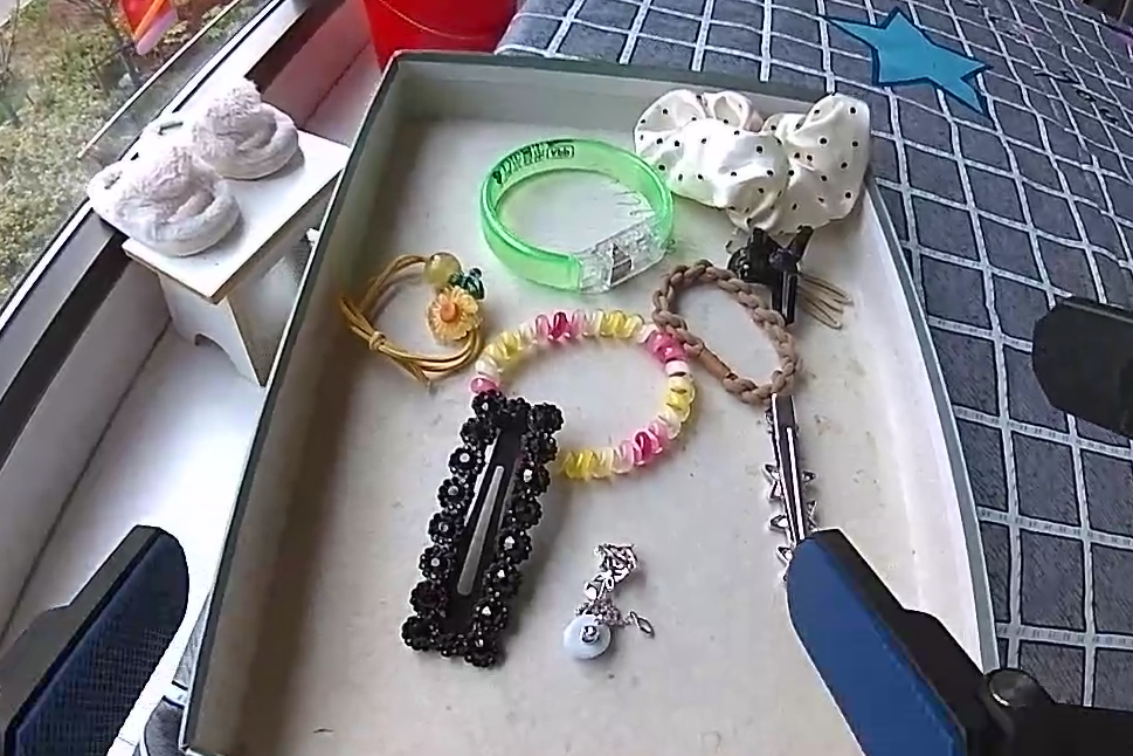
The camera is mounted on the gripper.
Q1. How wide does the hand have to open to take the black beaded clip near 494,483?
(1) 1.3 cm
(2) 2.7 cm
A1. 2

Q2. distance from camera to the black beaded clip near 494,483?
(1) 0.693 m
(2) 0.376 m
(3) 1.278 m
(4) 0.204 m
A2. 4

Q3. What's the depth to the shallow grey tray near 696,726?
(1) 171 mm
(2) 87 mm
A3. 1

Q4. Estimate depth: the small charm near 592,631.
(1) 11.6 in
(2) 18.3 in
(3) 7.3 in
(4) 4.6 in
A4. 3

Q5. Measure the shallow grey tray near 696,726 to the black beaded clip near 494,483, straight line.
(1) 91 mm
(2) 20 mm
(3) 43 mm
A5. 1

